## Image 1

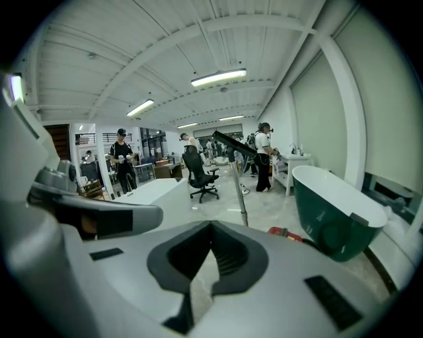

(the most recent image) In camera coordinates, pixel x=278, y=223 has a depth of 1.12 m.
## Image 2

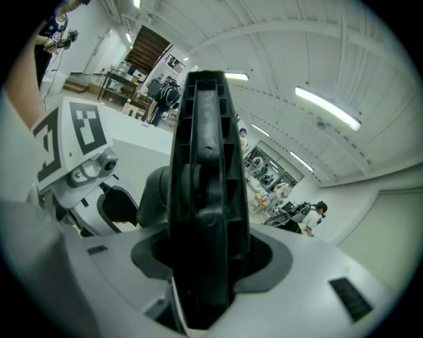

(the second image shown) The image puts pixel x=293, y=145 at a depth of 3.57 m.
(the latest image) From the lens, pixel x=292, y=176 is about 3.93 m away.
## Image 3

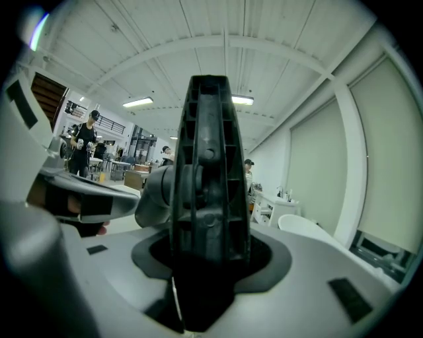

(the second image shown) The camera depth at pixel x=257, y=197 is 2.88 m.
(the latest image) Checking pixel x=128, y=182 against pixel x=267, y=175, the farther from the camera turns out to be pixel x=267, y=175.
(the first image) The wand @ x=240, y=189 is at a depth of 0.59 m.
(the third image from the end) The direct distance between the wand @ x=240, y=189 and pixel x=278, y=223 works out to 1.09 m.
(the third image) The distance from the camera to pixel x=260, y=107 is 2.22 m.
